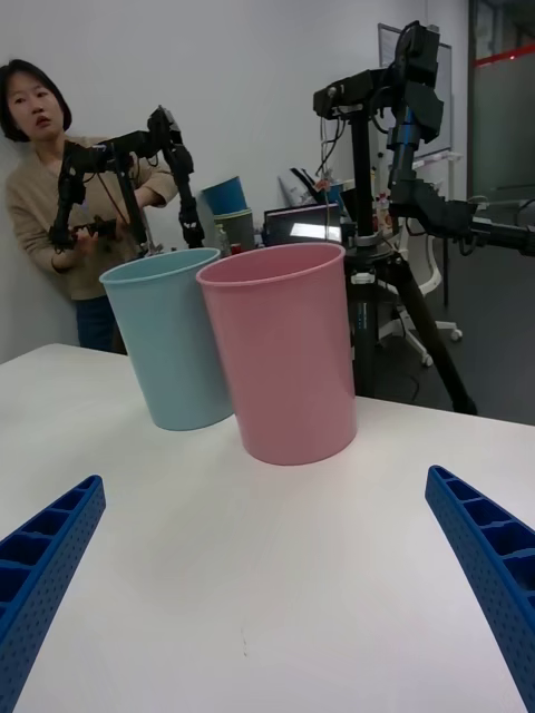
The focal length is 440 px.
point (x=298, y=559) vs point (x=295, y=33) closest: Point (x=298, y=559).
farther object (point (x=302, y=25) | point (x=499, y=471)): Point (x=302, y=25).
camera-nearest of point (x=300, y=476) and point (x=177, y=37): Point (x=300, y=476).
